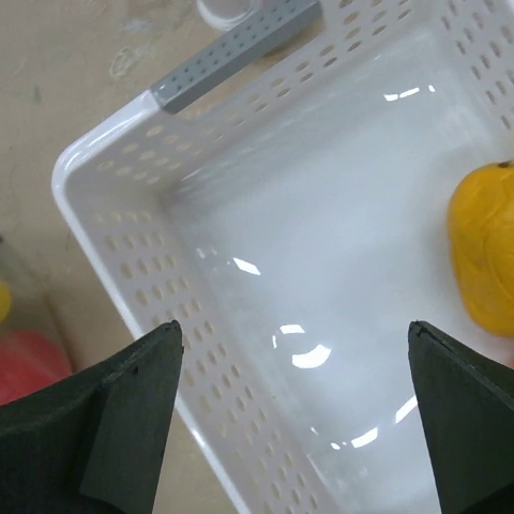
Query: Sweeping your eyes across from the left edge, would the red apple at (x=19, y=364) be seen after or before the midpoint?
[a] before [b] after
Result: a
Query: For 'the gripper does not have the red apple at (x=19, y=364) on its ___ side' to be accurate in the camera view, which word goes in the blank, left or right?
[a] right [b] left
Result: a
